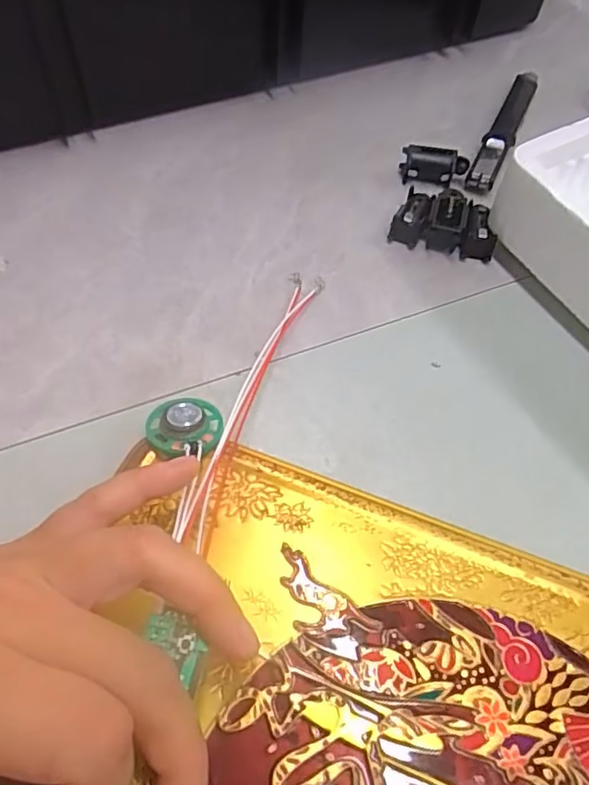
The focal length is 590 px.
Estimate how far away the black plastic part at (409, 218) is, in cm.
30.1
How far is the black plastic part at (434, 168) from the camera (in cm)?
32.0
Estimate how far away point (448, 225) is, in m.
0.29
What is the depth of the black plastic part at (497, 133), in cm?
34.6
